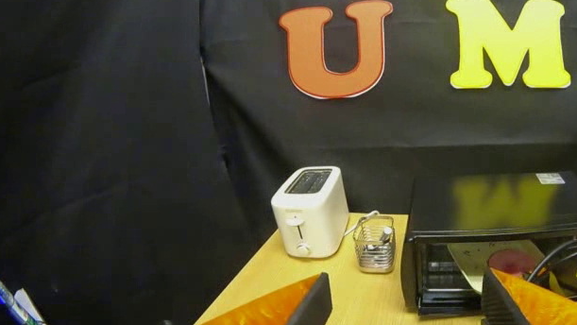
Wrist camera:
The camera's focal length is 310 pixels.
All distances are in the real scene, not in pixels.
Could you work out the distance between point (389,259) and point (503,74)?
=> Approx. 24.3 in.
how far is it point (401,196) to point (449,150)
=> Approx. 8.3 in.
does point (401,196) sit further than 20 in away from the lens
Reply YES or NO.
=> YES.
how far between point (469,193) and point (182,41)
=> Approx. 35.0 in.
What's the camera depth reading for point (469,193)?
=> Approx. 17.1 in.
